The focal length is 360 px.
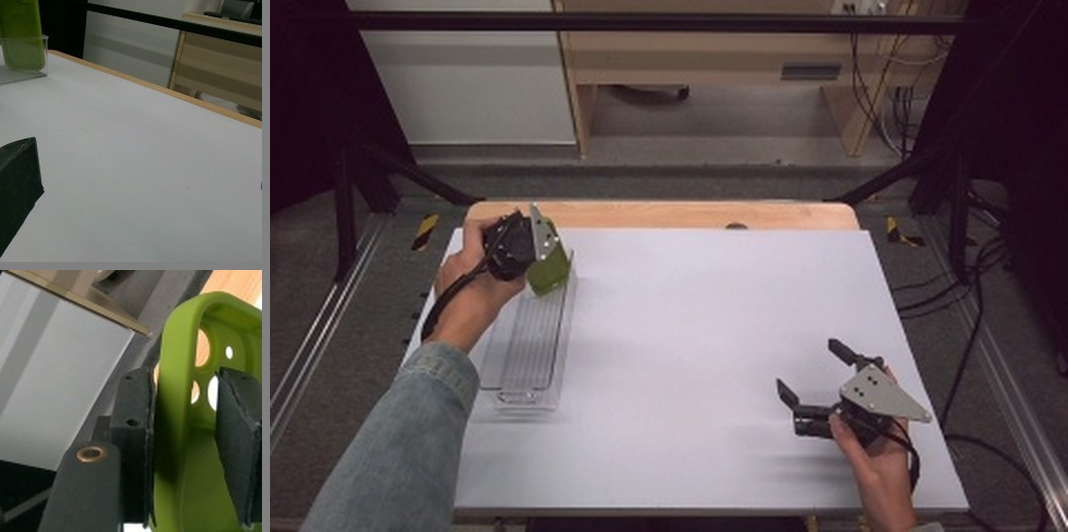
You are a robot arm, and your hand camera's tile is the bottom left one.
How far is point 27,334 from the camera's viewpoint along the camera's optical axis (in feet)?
4.133

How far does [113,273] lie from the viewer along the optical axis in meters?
1.872

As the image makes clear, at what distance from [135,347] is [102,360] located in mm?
149

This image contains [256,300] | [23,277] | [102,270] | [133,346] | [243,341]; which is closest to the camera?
[243,341]

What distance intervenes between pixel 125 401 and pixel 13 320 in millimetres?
1226

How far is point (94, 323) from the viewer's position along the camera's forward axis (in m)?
1.346

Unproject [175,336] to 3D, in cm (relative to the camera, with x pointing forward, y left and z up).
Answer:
(9.7, -1.3, 1.8)

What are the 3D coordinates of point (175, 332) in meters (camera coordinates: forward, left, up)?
(0.098, -0.013, 0.019)

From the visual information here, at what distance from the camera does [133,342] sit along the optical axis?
146.7cm

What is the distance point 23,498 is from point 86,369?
53.1 centimetres

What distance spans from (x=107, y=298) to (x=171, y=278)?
0.368 metres

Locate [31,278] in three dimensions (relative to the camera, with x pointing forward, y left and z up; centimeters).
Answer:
(118.3, 33.0, 41.0)

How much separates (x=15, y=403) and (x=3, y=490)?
1.052 ft

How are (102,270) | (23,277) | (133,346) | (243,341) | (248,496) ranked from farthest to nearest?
(102,270) → (133,346) → (23,277) → (243,341) → (248,496)

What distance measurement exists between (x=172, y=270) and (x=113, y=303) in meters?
0.325

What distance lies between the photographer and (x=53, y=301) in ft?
4.066

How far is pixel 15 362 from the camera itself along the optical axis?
4.252 ft

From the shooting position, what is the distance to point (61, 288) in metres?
1.246

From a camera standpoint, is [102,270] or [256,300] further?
[102,270]

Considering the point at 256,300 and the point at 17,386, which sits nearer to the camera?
the point at 256,300

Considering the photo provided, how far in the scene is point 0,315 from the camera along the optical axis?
1191mm

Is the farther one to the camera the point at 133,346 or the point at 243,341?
the point at 133,346

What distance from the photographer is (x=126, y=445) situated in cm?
7.8
